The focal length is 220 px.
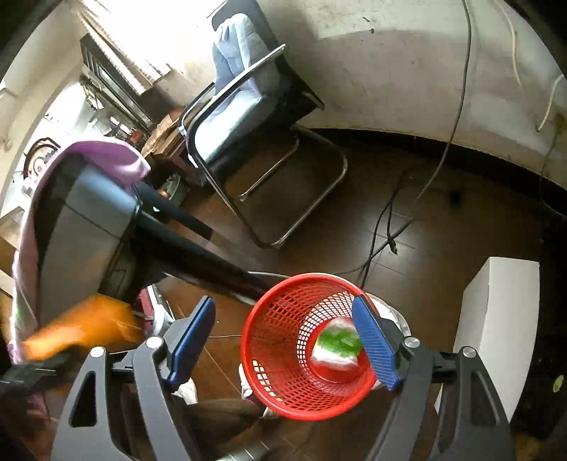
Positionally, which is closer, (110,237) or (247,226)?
(110,237)

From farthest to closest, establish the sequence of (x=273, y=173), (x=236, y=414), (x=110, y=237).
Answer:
(x=273, y=173) > (x=236, y=414) > (x=110, y=237)

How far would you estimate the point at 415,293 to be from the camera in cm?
59.3

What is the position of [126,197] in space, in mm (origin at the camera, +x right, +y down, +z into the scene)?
(-172, -47, 189)

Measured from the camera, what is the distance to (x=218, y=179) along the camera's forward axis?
2.030ft

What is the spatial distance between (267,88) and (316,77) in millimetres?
337

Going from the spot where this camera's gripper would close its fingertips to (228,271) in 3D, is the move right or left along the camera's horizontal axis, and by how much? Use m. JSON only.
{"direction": "left", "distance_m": 0.089}

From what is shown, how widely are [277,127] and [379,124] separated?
0.453m

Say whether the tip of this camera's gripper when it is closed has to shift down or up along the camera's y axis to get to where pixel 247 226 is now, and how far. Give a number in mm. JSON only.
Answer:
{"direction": "up", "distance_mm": 88}

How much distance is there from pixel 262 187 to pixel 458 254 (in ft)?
3.278

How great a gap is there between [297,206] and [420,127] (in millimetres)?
647

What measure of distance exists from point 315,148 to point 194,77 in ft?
3.038

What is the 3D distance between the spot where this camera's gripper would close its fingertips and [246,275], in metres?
0.248

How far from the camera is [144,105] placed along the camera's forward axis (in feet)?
4.253

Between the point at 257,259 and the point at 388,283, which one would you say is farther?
the point at 257,259

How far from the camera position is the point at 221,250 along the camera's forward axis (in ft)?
3.805

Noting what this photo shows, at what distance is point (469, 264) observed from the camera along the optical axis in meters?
0.518

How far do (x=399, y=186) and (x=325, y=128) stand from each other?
48.1 centimetres

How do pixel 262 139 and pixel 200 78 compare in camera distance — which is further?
pixel 200 78

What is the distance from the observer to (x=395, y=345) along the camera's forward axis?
0.234 ft

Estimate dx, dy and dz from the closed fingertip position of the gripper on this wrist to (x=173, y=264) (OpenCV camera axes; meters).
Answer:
(-0.147, -0.005, 0.131)

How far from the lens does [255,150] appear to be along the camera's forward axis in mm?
633

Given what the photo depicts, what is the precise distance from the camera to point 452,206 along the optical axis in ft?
2.000

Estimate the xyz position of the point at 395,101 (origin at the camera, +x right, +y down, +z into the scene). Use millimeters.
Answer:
(398, -502, 595)

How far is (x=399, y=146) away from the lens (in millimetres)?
786

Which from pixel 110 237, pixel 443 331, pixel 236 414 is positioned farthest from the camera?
pixel 443 331

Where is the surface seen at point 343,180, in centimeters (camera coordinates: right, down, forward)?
(25.4, -26.1, 90.1)
